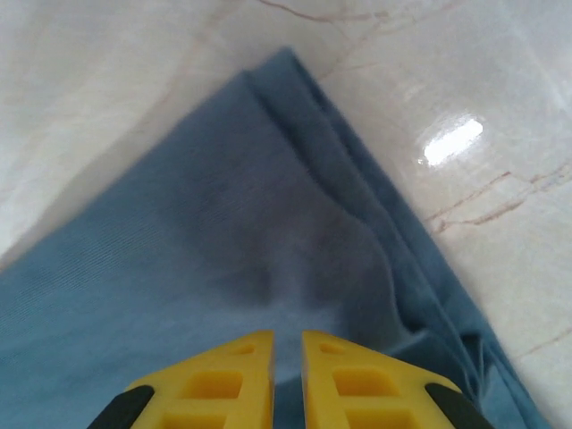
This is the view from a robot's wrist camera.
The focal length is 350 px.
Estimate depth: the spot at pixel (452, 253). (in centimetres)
roughly 9.5 centimetres
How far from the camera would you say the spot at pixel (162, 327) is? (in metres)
roughly 0.109 metres
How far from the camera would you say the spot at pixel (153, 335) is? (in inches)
roughly 4.4 inches
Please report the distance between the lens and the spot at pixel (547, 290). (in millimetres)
roughly 100 millimetres
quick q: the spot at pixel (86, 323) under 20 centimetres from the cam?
yes
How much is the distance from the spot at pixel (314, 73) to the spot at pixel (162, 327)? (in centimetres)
roughly 8.6 centimetres
